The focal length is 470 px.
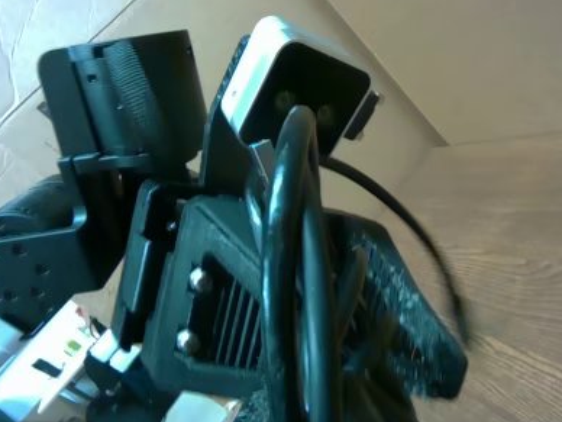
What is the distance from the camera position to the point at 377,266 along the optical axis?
0.163 metres

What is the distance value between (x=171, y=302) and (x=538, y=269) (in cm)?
56.9

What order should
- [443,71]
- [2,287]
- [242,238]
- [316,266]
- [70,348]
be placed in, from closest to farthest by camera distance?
[316,266], [242,238], [2,287], [443,71], [70,348]

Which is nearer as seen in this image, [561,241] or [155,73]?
[155,73]

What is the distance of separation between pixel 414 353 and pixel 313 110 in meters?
0.090

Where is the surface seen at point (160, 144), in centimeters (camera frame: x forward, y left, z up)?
(22.4, 5.5, 3.1)

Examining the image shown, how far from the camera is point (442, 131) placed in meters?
1.015

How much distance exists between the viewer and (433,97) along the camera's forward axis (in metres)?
0.938

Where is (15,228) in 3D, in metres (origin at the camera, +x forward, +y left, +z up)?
(0.241, 0.129, -0.009)

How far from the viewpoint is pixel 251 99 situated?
0.164 m

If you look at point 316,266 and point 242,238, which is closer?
point 316,266

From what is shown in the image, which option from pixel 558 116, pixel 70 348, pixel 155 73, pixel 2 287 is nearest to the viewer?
pixel 155 73

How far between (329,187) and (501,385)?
58.9 centimetres

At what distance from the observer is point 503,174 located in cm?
79.2

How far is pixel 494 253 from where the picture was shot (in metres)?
0.673

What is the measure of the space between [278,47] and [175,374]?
112 mm

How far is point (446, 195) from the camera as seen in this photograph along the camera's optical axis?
896 millimetres

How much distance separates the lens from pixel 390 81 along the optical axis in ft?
3.421

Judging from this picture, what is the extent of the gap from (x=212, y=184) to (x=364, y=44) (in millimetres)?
918

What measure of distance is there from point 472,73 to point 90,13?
2.290 feet

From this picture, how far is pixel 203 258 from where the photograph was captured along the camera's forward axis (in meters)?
0.150

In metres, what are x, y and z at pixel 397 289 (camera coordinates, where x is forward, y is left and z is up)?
(0.153, -0.039, -0.026)

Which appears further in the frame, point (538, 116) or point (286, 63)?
point (538, 116)
